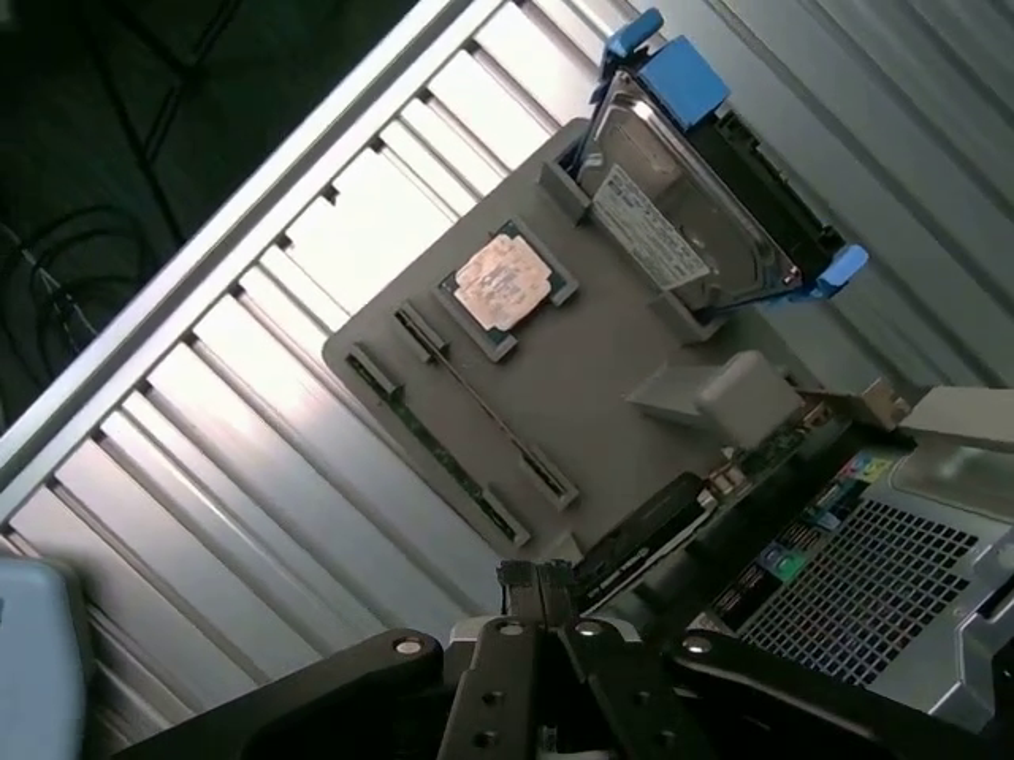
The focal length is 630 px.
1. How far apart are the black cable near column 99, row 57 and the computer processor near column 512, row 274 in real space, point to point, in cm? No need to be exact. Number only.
119
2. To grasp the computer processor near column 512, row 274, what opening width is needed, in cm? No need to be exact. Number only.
6
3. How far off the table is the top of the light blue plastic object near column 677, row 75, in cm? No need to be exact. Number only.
16
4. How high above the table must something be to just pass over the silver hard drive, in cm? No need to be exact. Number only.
15
